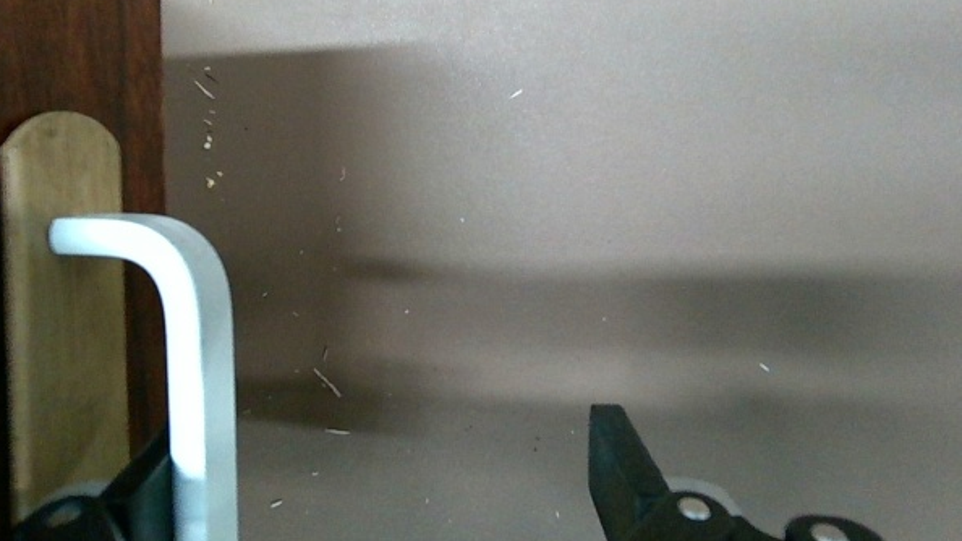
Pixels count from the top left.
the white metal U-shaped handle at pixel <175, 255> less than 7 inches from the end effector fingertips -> Yes.
